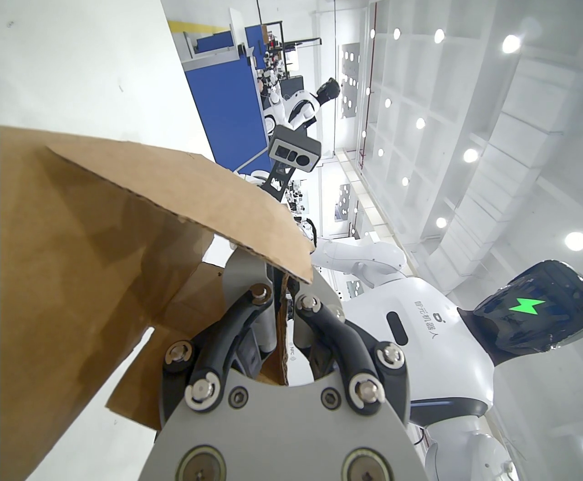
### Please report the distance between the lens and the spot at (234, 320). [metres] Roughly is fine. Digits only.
0.08

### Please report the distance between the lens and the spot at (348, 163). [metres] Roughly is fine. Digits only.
6.99

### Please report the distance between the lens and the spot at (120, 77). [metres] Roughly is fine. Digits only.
0.31

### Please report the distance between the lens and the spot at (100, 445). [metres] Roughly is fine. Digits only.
0.21

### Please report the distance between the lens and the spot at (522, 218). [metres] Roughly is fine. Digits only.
3.06

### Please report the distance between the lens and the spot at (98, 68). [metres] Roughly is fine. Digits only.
0.27

